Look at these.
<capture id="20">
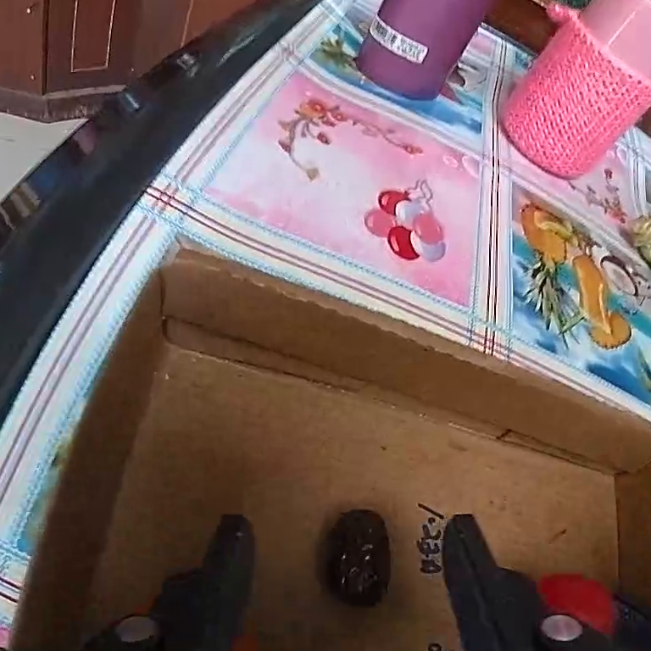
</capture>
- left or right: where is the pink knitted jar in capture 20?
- right
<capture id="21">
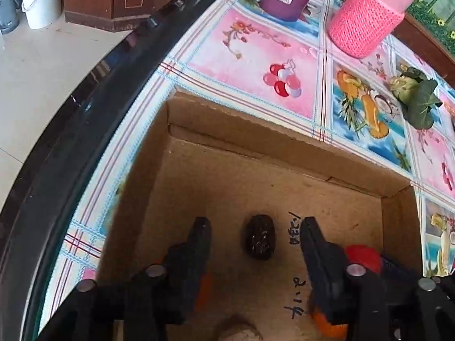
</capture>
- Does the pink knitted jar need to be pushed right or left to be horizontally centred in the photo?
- left
